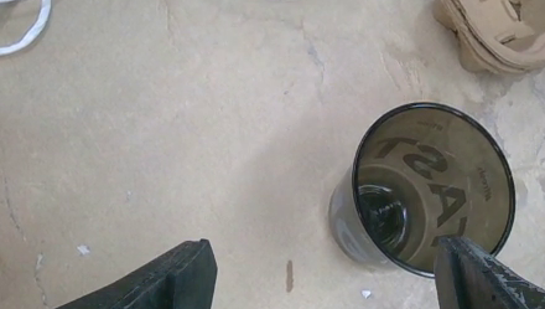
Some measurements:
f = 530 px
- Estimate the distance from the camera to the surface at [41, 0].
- Roughly 0.343 meters.
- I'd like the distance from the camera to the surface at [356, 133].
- Looks like 0.357 meters.
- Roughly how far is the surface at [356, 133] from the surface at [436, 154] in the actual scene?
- My estimate is 0.070 meters.
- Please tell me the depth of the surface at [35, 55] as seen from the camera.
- It's about 0.335 meters away.
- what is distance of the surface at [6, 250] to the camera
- Approximately 0.302 meters.
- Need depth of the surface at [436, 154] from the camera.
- Approximately 0.300 meters.
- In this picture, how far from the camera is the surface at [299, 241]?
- About 0.329 meters.
